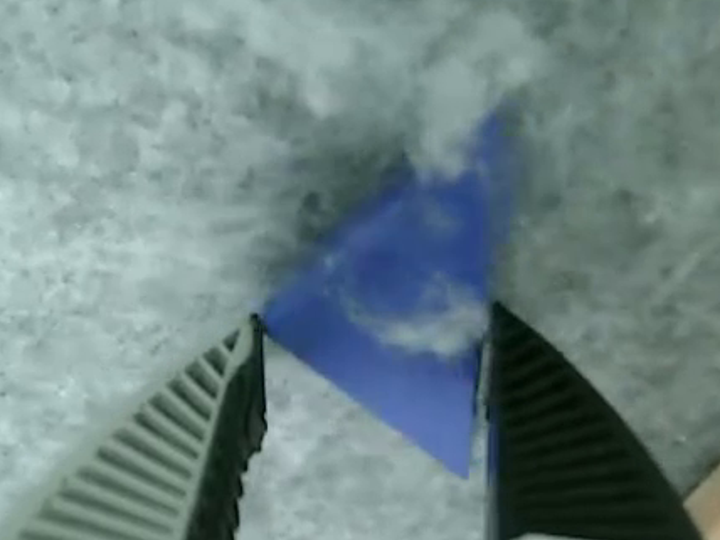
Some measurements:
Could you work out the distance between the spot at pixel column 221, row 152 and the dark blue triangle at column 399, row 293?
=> 3.4 cm
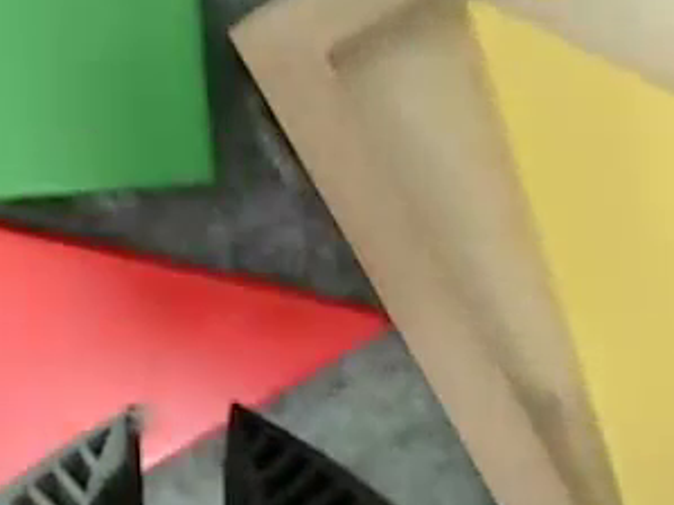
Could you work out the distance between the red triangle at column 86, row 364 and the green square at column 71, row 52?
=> 4.3 cm
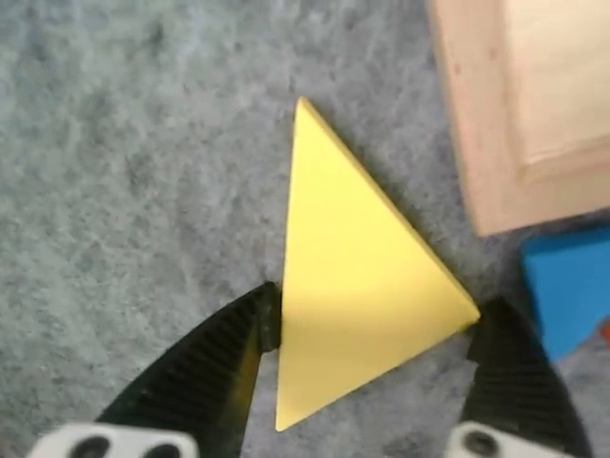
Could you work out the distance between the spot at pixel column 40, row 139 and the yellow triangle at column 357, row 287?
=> 8.0 cm
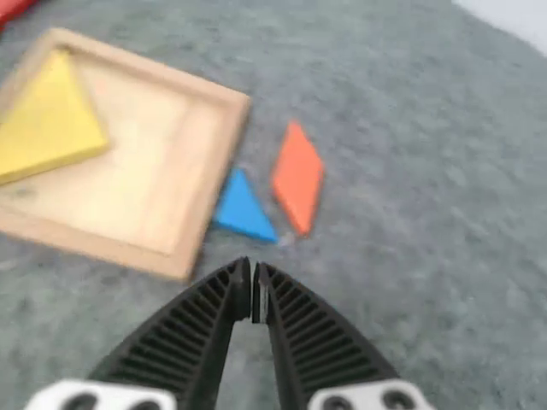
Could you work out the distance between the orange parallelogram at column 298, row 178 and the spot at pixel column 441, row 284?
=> 10.4 cm
